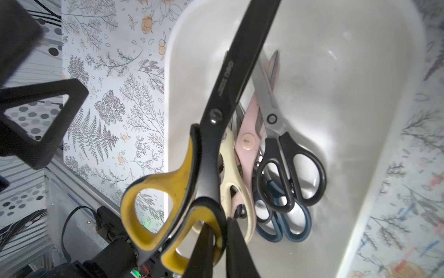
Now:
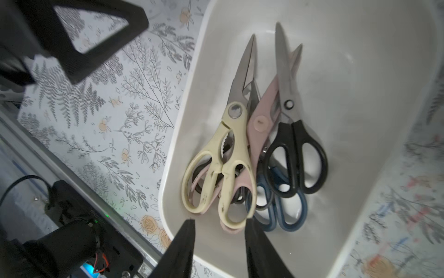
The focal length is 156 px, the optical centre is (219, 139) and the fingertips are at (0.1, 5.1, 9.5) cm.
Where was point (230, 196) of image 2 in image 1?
[228, 215]
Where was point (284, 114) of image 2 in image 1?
[269, 129]
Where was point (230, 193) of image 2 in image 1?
[228, 213]
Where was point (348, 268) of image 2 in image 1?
[369, 274]
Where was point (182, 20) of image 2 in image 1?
[161, 52]
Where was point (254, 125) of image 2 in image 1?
[242, 144]
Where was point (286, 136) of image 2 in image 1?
[274, 151]
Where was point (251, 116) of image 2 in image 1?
[238, 135]
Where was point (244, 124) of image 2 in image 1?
[230, 146]
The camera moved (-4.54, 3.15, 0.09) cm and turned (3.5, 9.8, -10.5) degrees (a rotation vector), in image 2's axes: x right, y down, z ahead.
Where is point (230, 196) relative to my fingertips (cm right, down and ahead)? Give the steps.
Same point in image 1: (228, 215)
Lens distortion: small
Without the rotation = (228, 215) rotated by (-3.5, -9.8, 10.5) degrees = (186, 226)
Disparity in x = 186 − 230 = -44 px
Pixels from centre = 186 − 219 = -33 px
Depth = (focal length × move right − pixels from centre × move ahead) ÷ disparity = (156 × (-4.54) − (-33) × 0.09) ÷ (-44) = (-708.24 − (-2.97)) ÷ (-44) = -705.27 ÷ (-44) = 16.0 cm
Right of the camera ≈ 1.1 cm
Down from the camera ≈ 5.5 cm
From the fingertips = (right, down, depth) − fingertips = (1.1, 5.5, 16.0) − (0.1, 5.1, 9.5) = (1.0, 0.4, 6.5) cm
If I closed now, would that point be between the fingertips? no
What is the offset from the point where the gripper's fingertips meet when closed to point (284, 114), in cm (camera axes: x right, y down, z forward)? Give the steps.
Same point in image 1: (269, 129)
Lens distortion: small
Without the rotation = (269, 129) rotated by (-3.5, -9.8, 10.5) degrees = (241, 145)
Disparity in x = 241 − 284 = -43 px
Pixels from centre = 241 − 219 = 22 px
Depth = (focal length × move right − pixels from centre × move ahead) ÷ disparity = (156 × (-4.54) − 22 × 0.09) ÷ (-43) = (-708.24 − 1.98) ÷ (-43) = -710.22 ÷ (-43) = 16.5 cm
Right of the camera ≈ 6.9 cm
Down from the camera ≈ -2.4 cm
From the fingertips = (right, down, depth) − fingertips = (6.9, -2.4, 16.5) − (0.1, 5.1, 9.5) = (6.8, -7.5, 7.0) cm
If I closed now, would that point be between the fingertips? no
